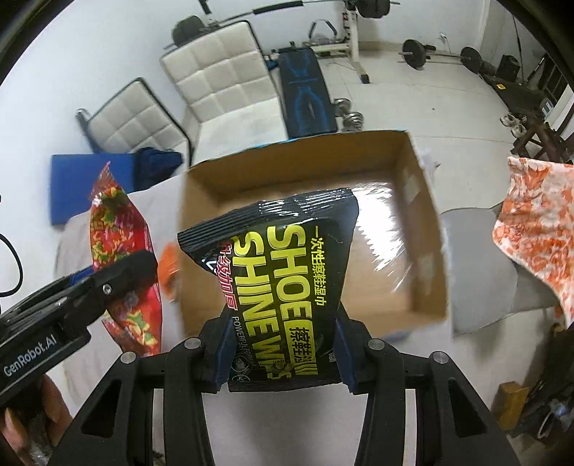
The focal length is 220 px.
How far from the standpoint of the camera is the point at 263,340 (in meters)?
0.084

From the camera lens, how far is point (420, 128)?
45.40 inches

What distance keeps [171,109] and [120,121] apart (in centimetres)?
30.2

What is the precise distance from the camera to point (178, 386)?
0.047 metres

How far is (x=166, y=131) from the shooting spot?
0.893 m

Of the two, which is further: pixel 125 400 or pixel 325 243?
pixel 325 243

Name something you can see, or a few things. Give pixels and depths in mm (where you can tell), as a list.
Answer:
- red pack (121, 258)
- orange-white patterned cloth (541, 229)
- black shoe shine wipes pack (285, 273): 78 mm

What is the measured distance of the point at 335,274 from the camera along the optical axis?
79 millimetres

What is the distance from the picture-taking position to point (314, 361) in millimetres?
87

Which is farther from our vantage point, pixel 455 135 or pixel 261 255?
pixel 455 135

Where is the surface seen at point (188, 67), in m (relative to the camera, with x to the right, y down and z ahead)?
(-0.412, -0.720, 0.682)

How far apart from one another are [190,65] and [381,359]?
107.6 cm

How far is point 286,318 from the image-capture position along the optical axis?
0.268 feet

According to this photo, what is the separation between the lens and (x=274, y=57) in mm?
1418

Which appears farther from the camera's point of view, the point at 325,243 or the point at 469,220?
the point at 469,220

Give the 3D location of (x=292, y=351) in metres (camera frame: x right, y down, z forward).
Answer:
(0.003, 0.051, 0.085)

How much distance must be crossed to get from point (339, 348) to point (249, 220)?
62mm
